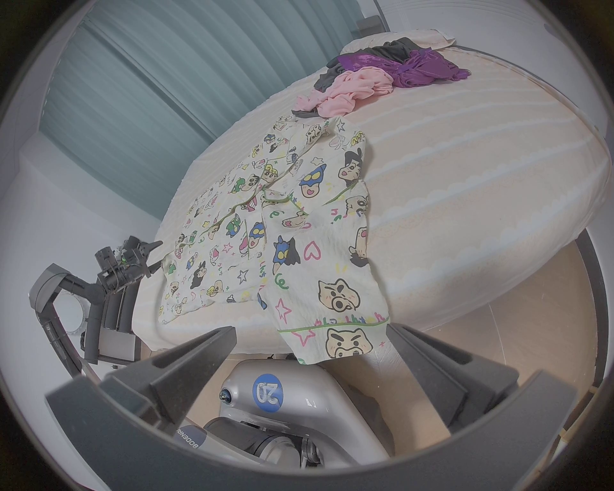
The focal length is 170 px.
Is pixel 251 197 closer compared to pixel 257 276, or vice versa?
pixel 257 276

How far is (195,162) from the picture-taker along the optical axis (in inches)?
45.28

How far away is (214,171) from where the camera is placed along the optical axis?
63.4cm

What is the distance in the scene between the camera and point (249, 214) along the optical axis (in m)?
0.307

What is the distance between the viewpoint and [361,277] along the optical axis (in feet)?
0.479

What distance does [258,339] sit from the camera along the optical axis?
0.700ft

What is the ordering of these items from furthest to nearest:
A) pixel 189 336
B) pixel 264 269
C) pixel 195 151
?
pixel 195 151
pixel 189 336
pixel 264 269

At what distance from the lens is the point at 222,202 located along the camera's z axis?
16.38 inches

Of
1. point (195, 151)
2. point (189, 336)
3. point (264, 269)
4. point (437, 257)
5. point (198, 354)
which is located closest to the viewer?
point (198, 354)

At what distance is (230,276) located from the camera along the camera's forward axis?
262 millimetres

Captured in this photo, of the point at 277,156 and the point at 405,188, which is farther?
the point at 277,156

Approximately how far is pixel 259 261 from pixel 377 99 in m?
0.453

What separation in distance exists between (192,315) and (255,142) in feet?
1.885

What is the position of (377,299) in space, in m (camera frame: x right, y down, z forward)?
(0.067, 0.051, 0.145)

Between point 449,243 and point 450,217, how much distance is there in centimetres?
3.2

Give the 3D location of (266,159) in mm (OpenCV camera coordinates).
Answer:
(-104, -221, 386)

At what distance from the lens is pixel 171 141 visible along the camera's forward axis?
118.4 cm

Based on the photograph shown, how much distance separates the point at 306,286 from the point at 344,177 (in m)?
0.154

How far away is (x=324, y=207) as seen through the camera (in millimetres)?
208

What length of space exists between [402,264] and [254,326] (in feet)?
0.676

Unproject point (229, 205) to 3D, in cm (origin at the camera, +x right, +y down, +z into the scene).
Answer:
(-19.0, -10.0, 37.8)

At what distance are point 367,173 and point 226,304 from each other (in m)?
0.301

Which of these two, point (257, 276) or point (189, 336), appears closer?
point (257, 276)
